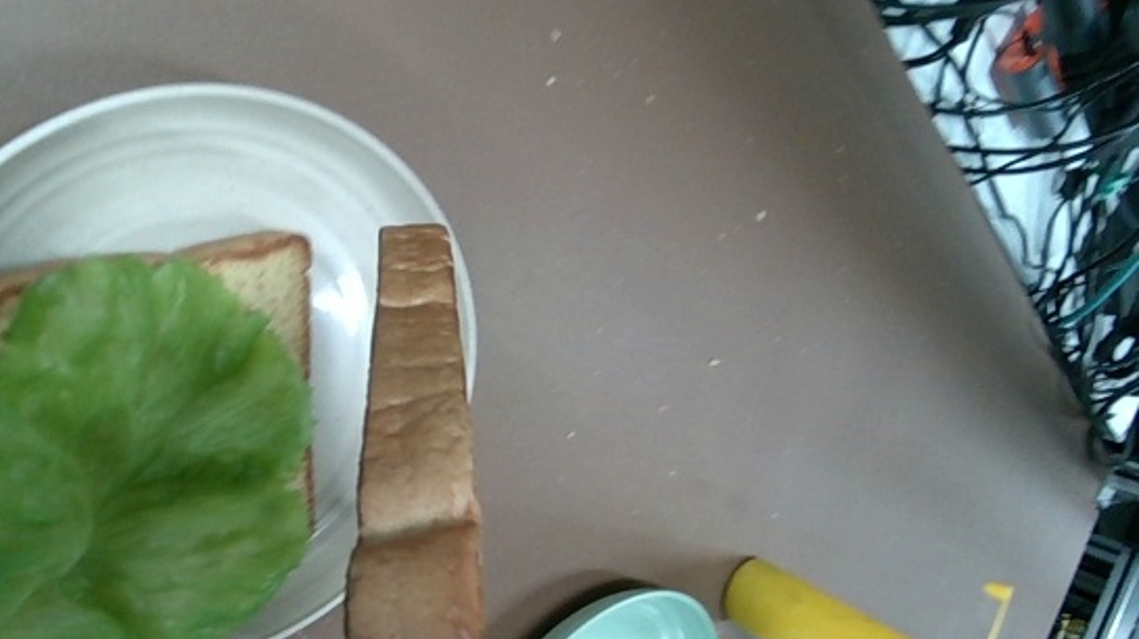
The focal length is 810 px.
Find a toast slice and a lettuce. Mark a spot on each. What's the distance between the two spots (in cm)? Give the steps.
Toast slice: at (412, 602), depth: about 10.9 cm
Lettuce: at (132, 512), depth: about 21.1 cm
Offset across the image: about 8.2 cm
Depth offset = 21.1 - 10.9 = 10.2 cm
Distance = sqrt(offset across the image^2 + depth offset^2) = sqrt(8.2^2 + 10.2^2) = 13.1 cm
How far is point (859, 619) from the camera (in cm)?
50.2
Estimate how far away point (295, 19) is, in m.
0.276
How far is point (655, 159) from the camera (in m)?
0.404
